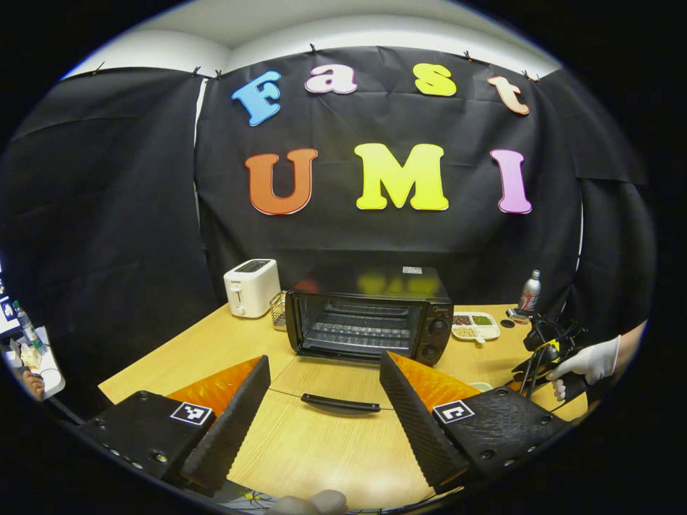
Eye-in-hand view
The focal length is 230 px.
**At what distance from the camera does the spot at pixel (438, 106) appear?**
25.1 inches.

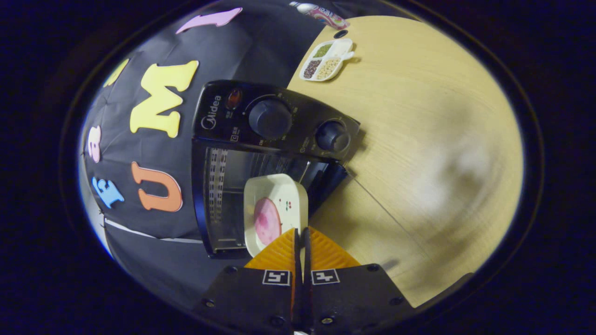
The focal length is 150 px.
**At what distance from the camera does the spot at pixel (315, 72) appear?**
10.6 inches.

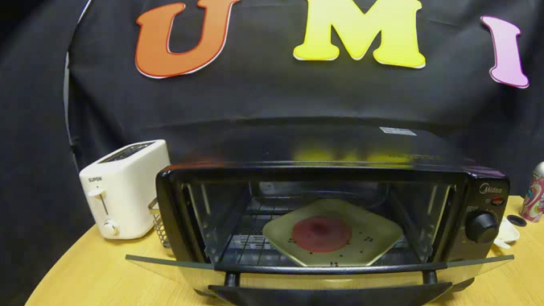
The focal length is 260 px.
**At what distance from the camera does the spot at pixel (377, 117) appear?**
22.1 inches.

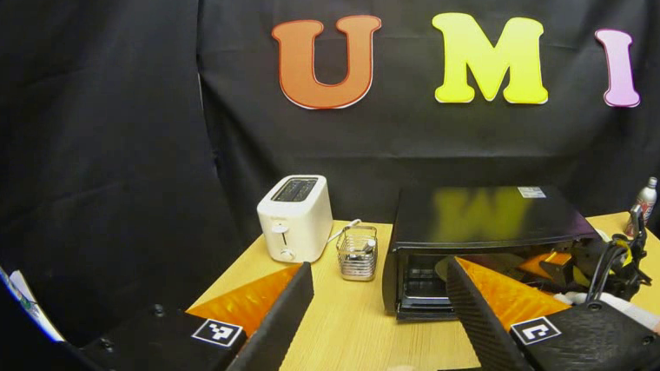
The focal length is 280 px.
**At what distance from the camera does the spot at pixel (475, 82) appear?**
22.5 inches.

